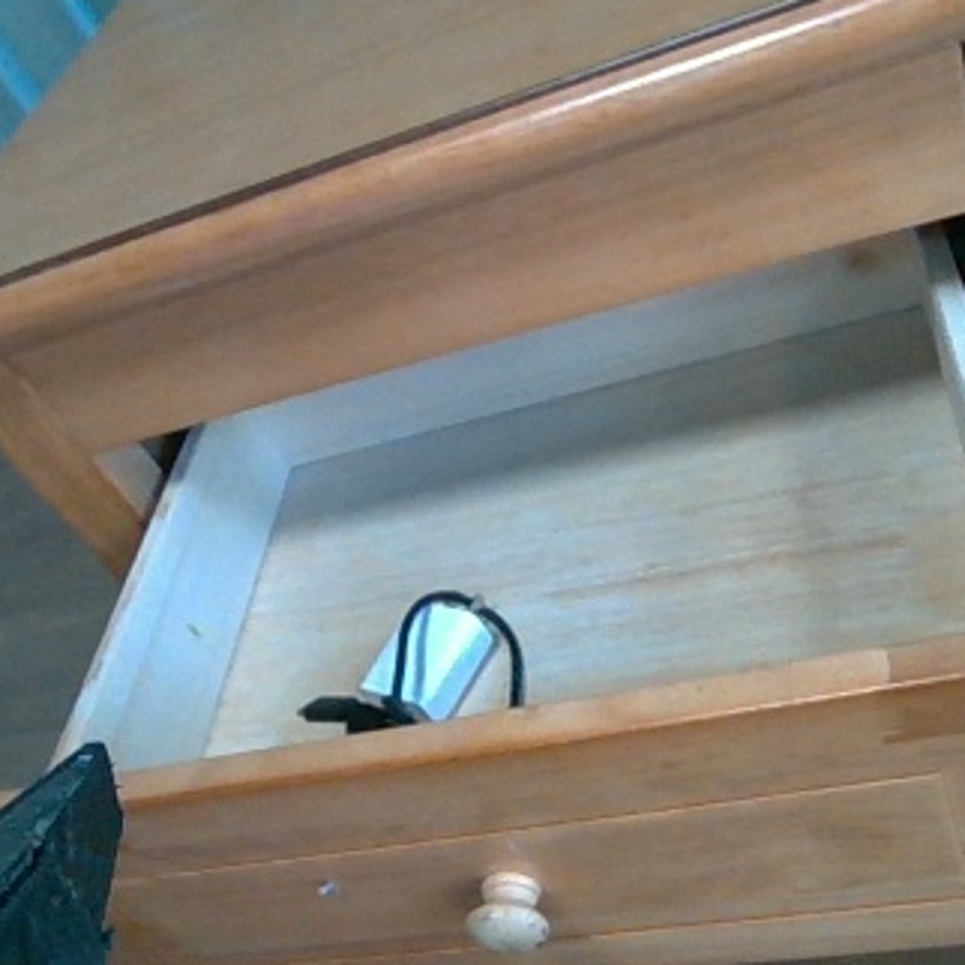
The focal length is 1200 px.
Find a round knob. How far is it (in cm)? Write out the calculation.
Pixel: (507, 924)
Edge pixels: (507, 873), (507, 951)
Size in the image = 951 - 873 = 78 px
True size ~ 2.3 cm
Distance from the camera = focal length * true size / size in the image = 1200 * 2.3 / 78 = 35.4 cm
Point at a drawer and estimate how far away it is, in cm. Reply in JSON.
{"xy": [822, 729], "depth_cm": 30.3}
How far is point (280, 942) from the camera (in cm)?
42.1
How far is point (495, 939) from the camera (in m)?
0.360
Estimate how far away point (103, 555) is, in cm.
57.2
